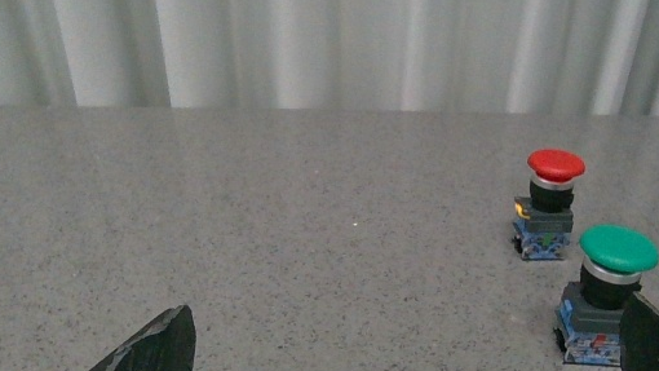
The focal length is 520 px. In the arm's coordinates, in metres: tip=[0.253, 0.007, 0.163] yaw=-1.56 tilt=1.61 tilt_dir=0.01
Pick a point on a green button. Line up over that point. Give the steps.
Green button: pixel (604, 299)
Spot straight below the gripper: below the image
Offset right in the image ≈ 0.129 m
Offset up in the image ≈ 0.141 m
Image right, in the arm's axes = (cos(yaw), sin(yaw)) = (cos(-1.56), sin(-1.56)) = (0.011, -1.000)
Image up, in the arm's axes = (-sin(yaw), cos(yaw)) = (1.000, 0.011)
Move = offset right × image right + offset up × image up = 0.129 × (0.011, -1.000) + 0.141 × (1.000, 0.011) = (0.142, -0.127) m
Goal = tip + move = (0.253, 0.007) + (0.142, -0.127) = (0.395, -0.120) m
Length of the move = √(0.142² + (-0.127)²) = 0.191 m
Lined up before moving (within 0.02 m)? 0.191 ≥ 0.02, so no
